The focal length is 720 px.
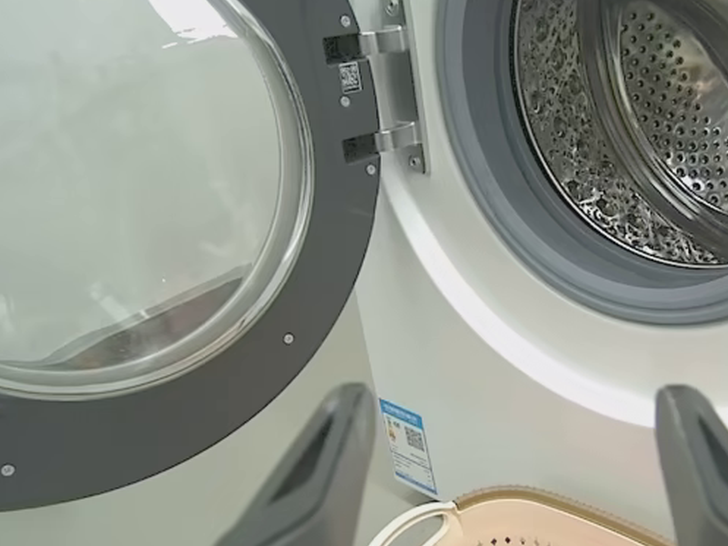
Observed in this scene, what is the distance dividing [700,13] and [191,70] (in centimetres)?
55.7

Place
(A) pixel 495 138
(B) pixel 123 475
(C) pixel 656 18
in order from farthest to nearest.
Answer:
(C) pixel 656 18 → (A) pixel 495 138 → (B) pixel 123 475

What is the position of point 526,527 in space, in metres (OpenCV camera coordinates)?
(0.131, 0.209, 0.565)

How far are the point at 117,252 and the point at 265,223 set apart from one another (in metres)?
0.10

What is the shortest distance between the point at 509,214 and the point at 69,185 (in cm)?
29.4

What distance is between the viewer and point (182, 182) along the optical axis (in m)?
0.47

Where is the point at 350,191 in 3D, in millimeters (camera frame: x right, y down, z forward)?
(-9, -61, 570)

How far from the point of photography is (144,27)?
43.5 centimetres

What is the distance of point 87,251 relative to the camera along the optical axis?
44.5 cm

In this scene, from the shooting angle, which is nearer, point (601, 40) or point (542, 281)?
point (542, 281)

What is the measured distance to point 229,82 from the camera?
1.532 feet

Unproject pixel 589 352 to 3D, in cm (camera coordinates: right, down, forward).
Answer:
(17.1, 5.7, 53.4)

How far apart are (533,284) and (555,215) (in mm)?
66

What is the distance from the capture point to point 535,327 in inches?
22.28

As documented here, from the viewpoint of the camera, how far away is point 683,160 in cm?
80.3

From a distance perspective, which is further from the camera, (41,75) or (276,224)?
(276,224)

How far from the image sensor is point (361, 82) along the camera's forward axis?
56.1 centimetres

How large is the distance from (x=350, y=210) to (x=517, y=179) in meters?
0.13

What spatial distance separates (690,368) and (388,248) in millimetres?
273

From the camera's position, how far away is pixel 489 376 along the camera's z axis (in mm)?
595

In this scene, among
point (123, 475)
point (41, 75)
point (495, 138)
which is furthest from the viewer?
point (495, 138)

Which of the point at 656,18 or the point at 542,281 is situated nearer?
the point at 542,281

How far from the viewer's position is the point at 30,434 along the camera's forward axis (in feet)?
1.52
